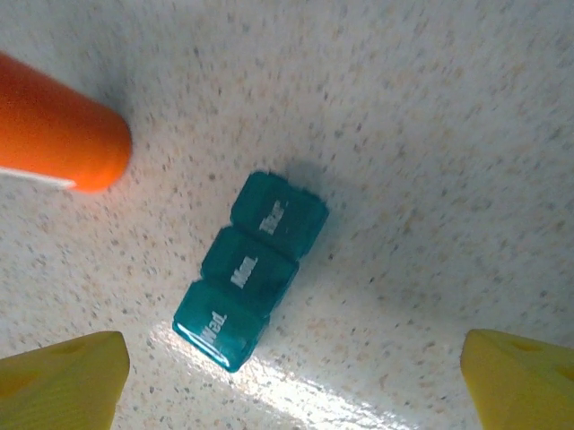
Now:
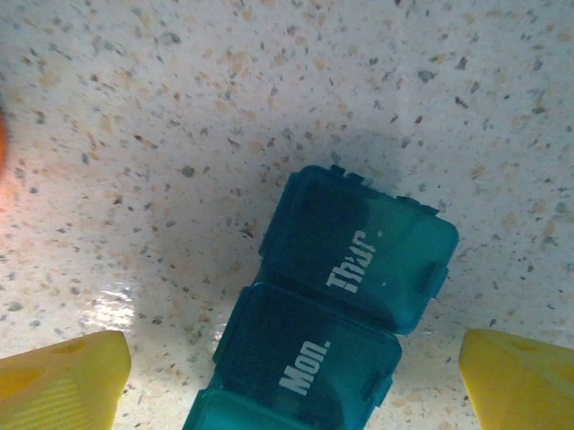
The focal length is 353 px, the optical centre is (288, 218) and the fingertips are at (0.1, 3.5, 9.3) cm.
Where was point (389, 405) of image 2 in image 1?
[305, 328]
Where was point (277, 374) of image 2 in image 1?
[230, 273]
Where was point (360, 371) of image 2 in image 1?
[272, 281]
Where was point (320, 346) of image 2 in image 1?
[253, 260]
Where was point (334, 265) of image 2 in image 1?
[263, 217]
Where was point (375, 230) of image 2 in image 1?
[285, 201]
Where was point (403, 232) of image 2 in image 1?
[299, 203]
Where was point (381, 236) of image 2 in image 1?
[288, 204]
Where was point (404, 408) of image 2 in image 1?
[315, 331]
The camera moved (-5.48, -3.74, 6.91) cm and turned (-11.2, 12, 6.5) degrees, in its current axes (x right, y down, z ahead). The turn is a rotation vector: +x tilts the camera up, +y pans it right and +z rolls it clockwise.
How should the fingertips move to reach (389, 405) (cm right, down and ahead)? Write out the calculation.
Same point in image 1: (305, 328)
Lens distortion: small
With the camera's turn undone = (305, 328) rotated by (11.2, -12, -6.5) degrees = (239, 258)
Parallax in x = 239 - 389 = -150 px
Pixels from centre = 239 - 288 = -49 px
Depth = (focal length * move right - pixels from centre * move ahead) / parallax = (353 * (-5.48) - (-49) * 6.91) / (-150) = (-1934.44 - (-338.59)) / (-150) = -1595.85 / (-150) = 10.6 cm
Right of the camera = (x - centre x) * depth / focal length = (389 - 288) * 10.6 / 353 = 3.0 cm
Down from the camera = (y - centre y) * depth / focal length = (405 - 218) * 10.6 / 353 = 5.6 cm
Offset = (right, down, depth) - fingertips = (3.0, 5.6, 10.6) - (0.1, 3.5, 9.3) = (2.9, 2.1, 1.3) cm
If I closed now, would that point be between the fingertips? no
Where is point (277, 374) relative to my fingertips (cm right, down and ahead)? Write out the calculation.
Same point in image 1: (230, 273)
Lens distortion: small
With the camera's turn undone = (230, 273) rotated by (11.2, -12, -6.5) degrees = (155, 215)
Parallax in y = 215 - 374 = -159 px
Pixels from centre = 215 - 218 = -3 px
Depth = (focal length * move down - pixels from centre * move ahead) / parallax = (353 * (-3.74) - (-3) * 6.91) / (-159) = (-1320.22 - (-20.73)) / (-159) = -1299.49 / (-159) = 8.2 cm
Right of the camera = (x - centre x) * depth / focal length = (277 - 288) * 8.2 / 353 = -0.3 cm
Down from the camera = (y - centre y) * depth / focal length = (374 - 218) * 8.2 / 353 = 3.6 cm
Offset = (right, down, depth) - fingertips = (-0.3, 3.6, 8.2) - (0.1, 3.5, 9.3) = (-0.4, 0.1, -1.1) cm
If I closed now, would that point be between the fingertips? yes
